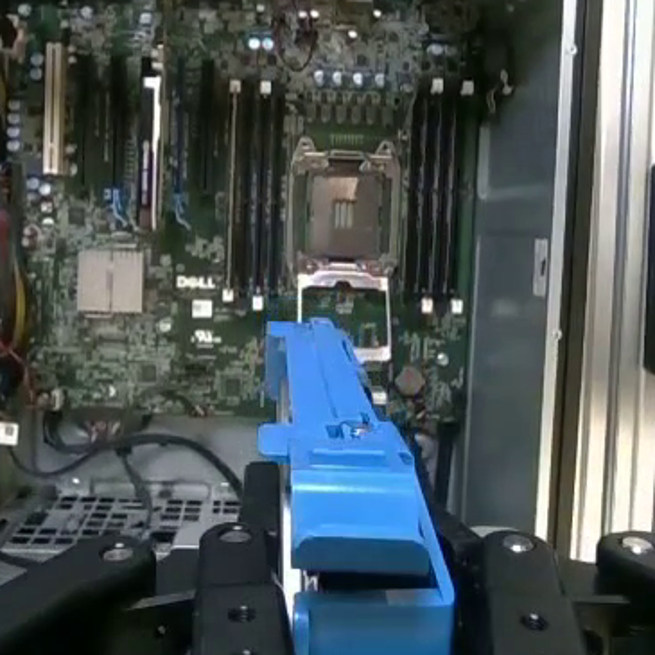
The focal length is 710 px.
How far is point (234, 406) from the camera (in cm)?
50.5
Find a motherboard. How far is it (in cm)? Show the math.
Position in the image: (241, 164)
Edge pixels: (22, 198), (472, 198)
Size in pixels = 472 − 22 = 450 px
True size ≈ 30.9 cm
Distance = focal length × true size / size in pixels = 710 × 30.9 / 450 = 48.8 cm
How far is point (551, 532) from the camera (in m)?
0.358
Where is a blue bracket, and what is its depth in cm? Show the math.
Position in the image: (361, 515)
Edge pixels: (290, 510), (421, 486)
Size in pixels = √((421 − 290)² + (510 − 486)²) = 133 px
True size ≈ 2.3 cm
Distance = focal length × true size / size in pixels = 710 × 2.3 / 133 = 12.3 cm
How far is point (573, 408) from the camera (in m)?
0.355
